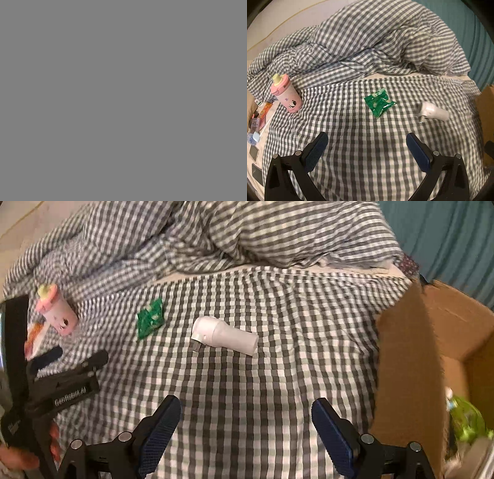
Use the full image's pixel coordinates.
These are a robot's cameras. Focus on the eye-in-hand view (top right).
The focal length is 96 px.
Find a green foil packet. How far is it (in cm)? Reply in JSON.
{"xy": [379, 102], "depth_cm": 26.0}
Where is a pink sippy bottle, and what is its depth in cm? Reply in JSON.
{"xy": [286, 93], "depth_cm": 23.3}
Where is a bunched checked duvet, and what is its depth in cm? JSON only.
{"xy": [370, 43], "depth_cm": 27.3}
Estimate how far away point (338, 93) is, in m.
0.316
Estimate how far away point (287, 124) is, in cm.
25.7
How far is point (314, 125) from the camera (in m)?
0.245
